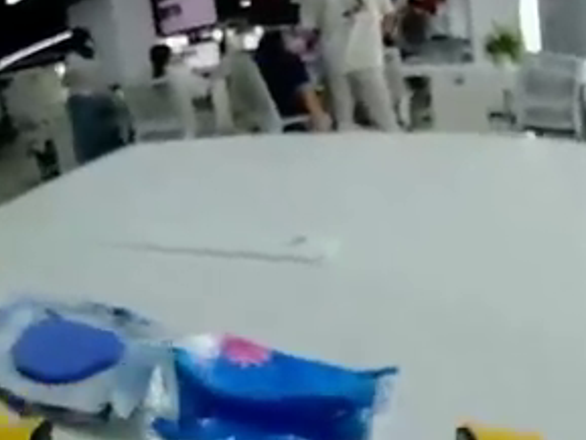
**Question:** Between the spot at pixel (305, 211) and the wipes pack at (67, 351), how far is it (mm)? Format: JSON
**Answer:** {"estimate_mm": 342}

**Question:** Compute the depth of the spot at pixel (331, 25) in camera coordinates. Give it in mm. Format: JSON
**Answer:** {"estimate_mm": 2410}

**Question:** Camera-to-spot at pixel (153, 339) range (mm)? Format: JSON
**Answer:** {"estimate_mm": 313}

